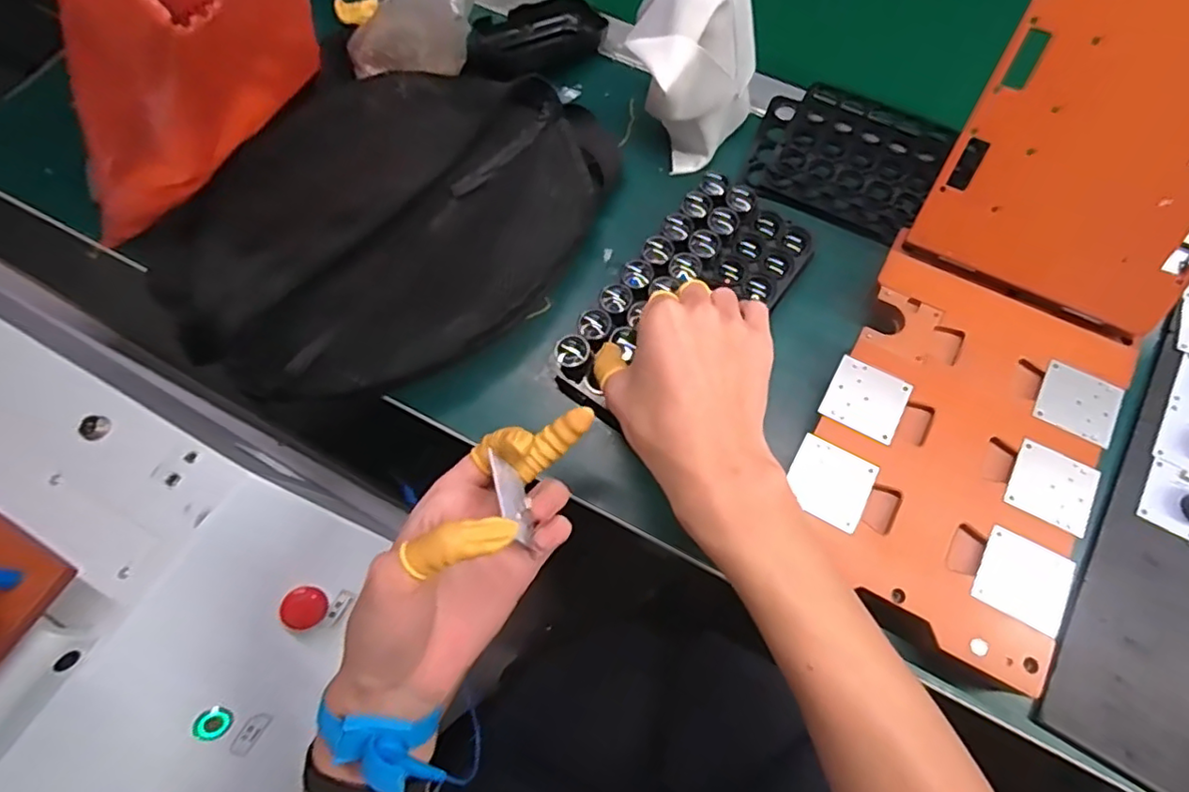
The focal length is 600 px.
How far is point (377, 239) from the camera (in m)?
0.40
